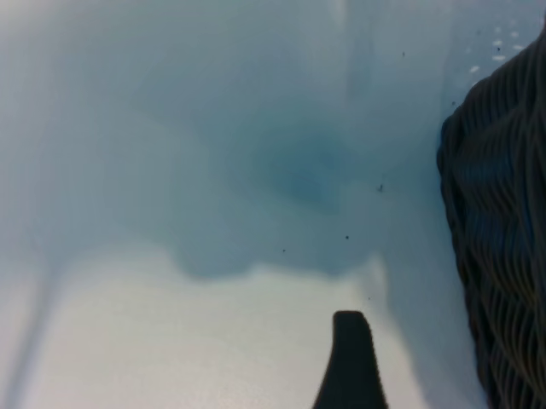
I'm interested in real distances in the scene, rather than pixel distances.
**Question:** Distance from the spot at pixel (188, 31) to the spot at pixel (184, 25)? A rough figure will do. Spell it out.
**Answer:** Two millimetres.

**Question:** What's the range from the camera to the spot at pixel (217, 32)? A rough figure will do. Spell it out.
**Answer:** One hundred thirty-five millimetres.

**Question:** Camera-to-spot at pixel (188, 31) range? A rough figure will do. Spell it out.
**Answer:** One hundred thirty-three millimetres.

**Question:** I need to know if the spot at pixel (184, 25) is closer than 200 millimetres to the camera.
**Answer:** Yes.

